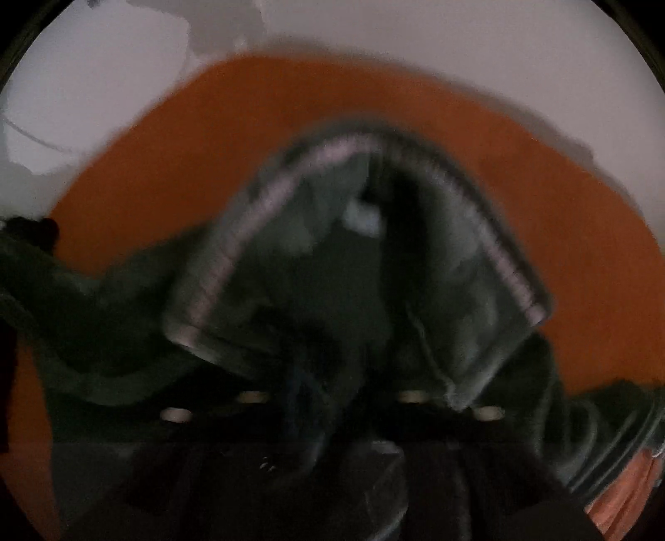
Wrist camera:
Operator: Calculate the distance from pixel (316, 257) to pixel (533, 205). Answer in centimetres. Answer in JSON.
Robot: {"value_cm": 32}
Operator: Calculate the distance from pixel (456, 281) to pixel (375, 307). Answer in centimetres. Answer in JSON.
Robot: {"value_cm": 7}
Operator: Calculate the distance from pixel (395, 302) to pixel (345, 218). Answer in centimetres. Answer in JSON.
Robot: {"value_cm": 8}
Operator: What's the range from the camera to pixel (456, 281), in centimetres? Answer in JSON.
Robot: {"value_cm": 18}
